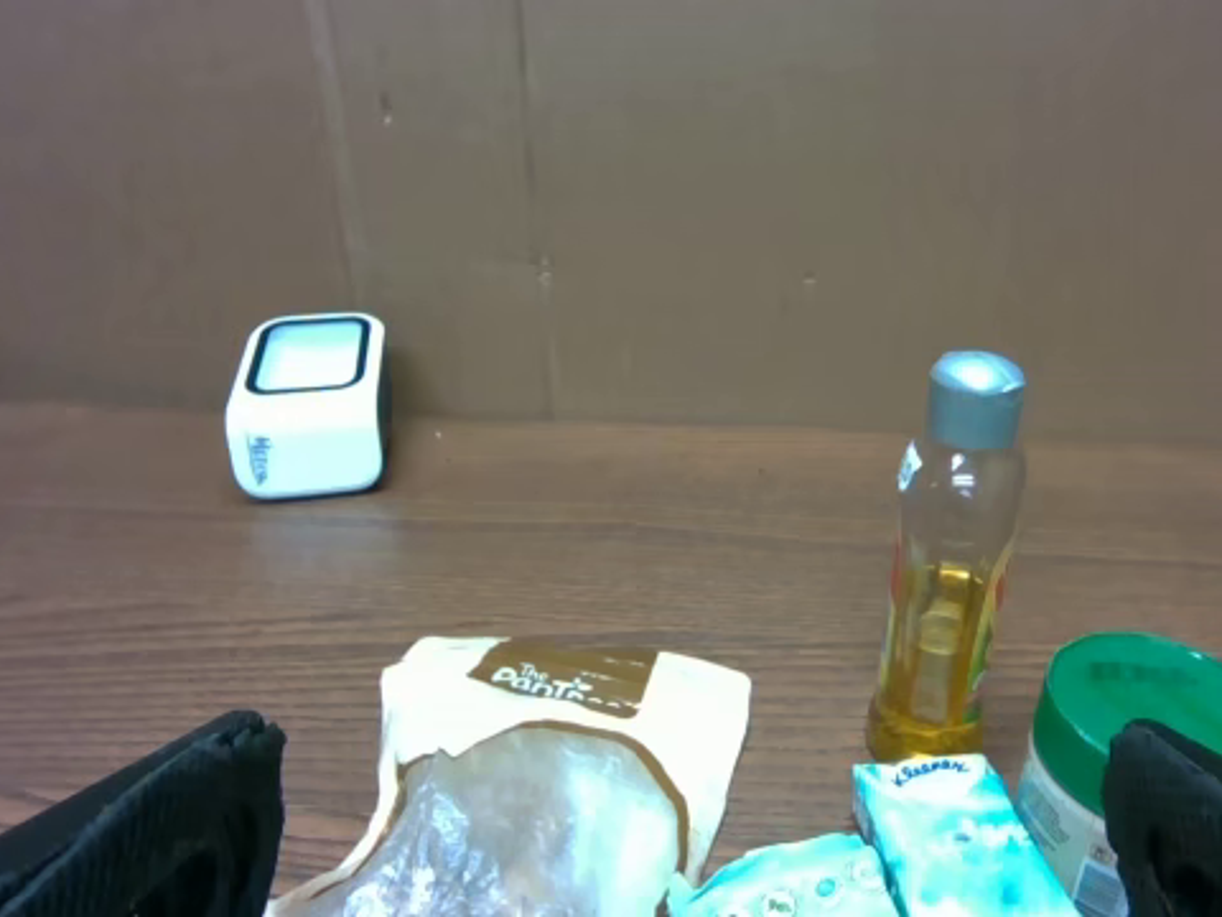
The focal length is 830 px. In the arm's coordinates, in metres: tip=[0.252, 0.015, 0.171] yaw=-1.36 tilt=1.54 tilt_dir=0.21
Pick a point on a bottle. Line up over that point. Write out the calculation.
Bottle: at (963, 459)
Where the gripper would land: below the picture
Gap right in the picture ≈ 0.084 m
Gap up in the picture ≈ 0.178 m
Picture right, in the arm's axes = (cos(yaw), sin(yaw)) = (cos(-1.36), sin(-1.36)) = (0.209, -0.978)
Picture up, in the arm's axes = (-sin(yaw), cos(yaw)) = (0.978, 0.209)
Move = gap right × picture right + gap up × picture up = 0.084 × (0.209, -0.978) + 0.178 × (0.978, 0.209) = (0.192, -0.045) m
Target = tip + move = (0.252, 0.015) + (0.192, -0.045) = (0.444, -0.030) m
Distance to move = √(0.192² + (-0.045)²) = 0.197 m
Lined up before the move (within 0.02 m)? 0.197 ≥ 0.02, so no
